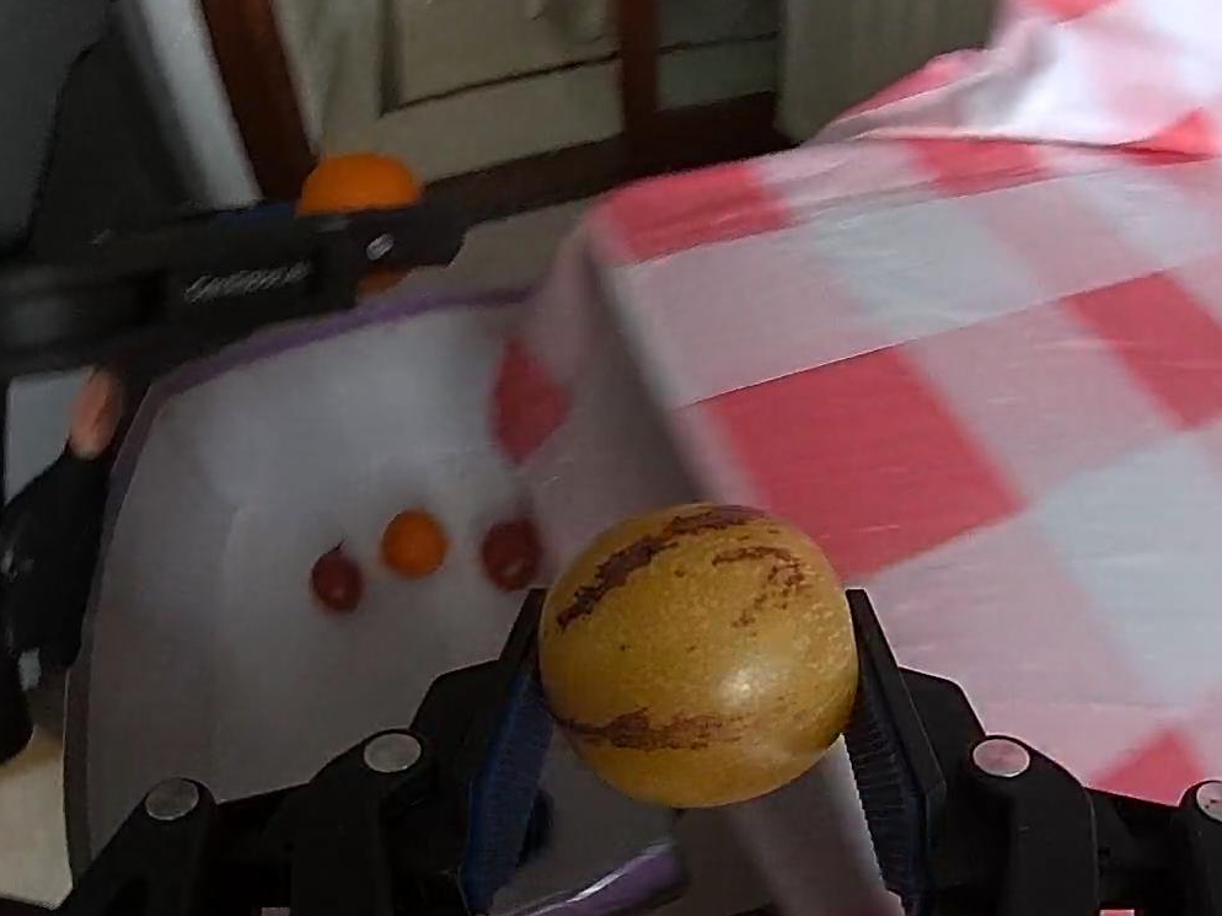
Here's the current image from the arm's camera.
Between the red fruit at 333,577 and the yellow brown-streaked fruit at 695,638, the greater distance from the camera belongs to the red fruit.
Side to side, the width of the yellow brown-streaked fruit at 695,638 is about 40 millimeters.
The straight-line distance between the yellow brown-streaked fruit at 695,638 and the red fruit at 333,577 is 367 millimeters.
